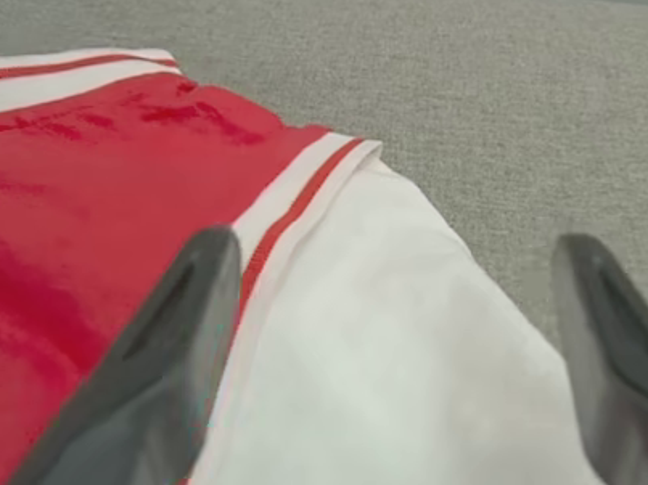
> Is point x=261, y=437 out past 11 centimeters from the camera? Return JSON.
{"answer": true}
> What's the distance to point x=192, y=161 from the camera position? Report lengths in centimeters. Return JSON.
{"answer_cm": 21.2}
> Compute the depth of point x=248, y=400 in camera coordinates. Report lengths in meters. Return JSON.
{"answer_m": 0.177}
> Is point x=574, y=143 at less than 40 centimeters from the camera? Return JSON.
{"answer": true}
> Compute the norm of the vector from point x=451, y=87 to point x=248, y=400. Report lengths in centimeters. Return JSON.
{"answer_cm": 14.2}
